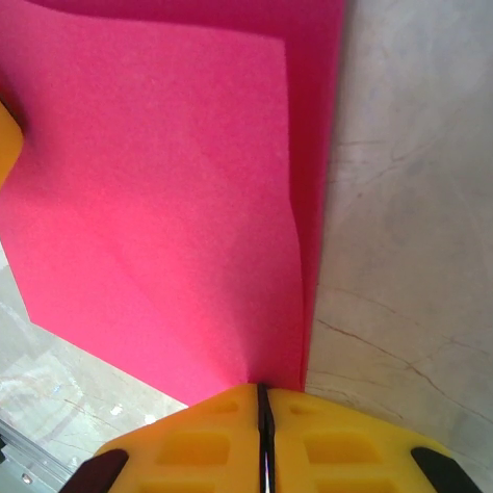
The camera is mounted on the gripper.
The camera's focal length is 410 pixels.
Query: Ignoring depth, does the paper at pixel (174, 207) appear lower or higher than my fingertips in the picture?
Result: The paper at pixel (174, 207) is higher in the picture.
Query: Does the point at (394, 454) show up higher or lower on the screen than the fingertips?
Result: In the picture, the point at (394, 454) appears lower than the fingertips.
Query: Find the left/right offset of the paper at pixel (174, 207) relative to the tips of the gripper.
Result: Roughly 0.017 meters to the left.
